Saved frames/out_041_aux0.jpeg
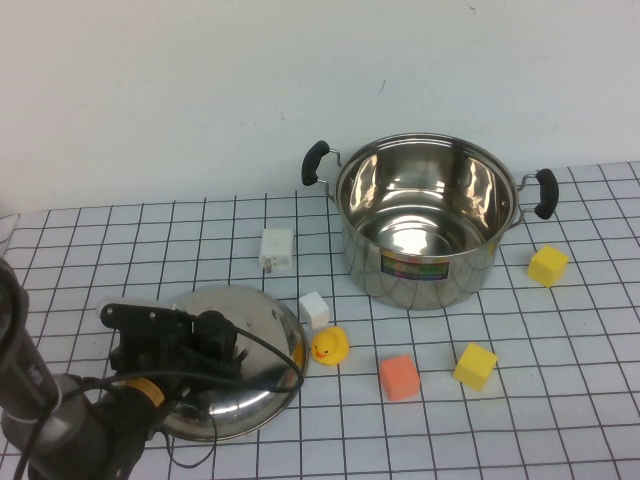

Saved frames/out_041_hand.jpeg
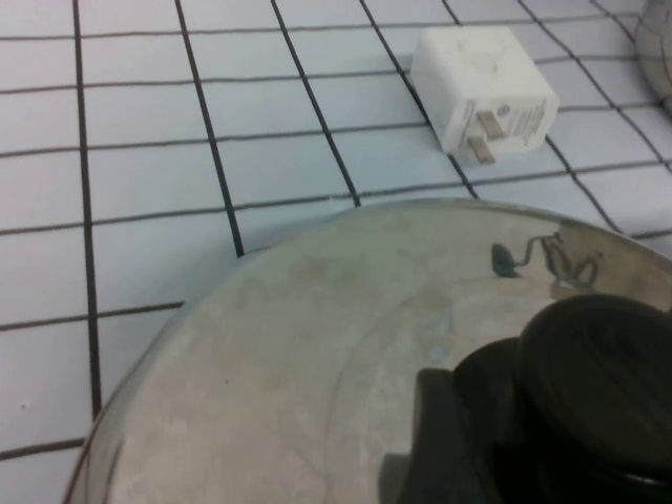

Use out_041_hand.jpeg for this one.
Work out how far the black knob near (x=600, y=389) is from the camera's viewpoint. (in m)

0.091 m.

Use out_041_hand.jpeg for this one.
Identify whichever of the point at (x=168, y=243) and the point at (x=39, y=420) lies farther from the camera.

The point at (x=168, y=243).

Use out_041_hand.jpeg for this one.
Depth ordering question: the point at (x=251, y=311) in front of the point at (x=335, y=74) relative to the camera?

Yes.

